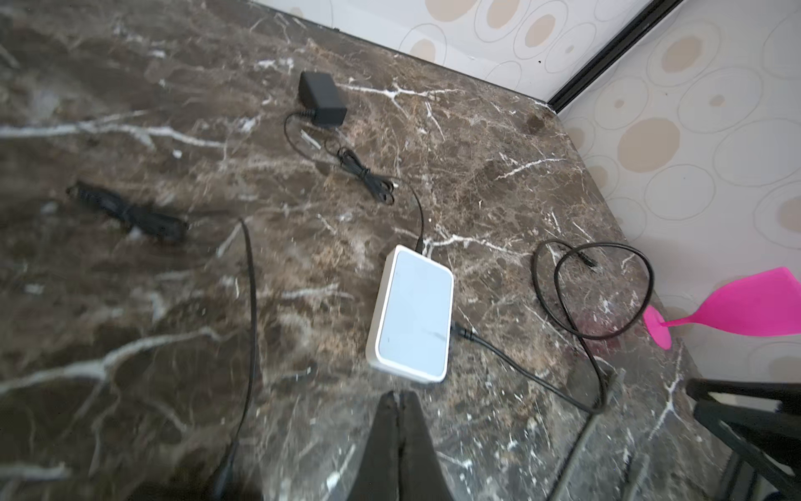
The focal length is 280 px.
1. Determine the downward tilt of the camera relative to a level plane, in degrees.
roughly 52 degrees
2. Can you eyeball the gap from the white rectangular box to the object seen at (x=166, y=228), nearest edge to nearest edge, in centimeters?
roughly 15 centimeters
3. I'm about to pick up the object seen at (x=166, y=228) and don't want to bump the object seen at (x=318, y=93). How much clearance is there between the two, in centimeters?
roughly 16 centimeters
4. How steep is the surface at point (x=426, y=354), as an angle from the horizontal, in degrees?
roughly 2 degrees
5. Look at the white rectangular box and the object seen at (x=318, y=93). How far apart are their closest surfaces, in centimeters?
roughly 15 centimeters
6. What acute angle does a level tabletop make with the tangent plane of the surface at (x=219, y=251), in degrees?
roughly 0 degrees
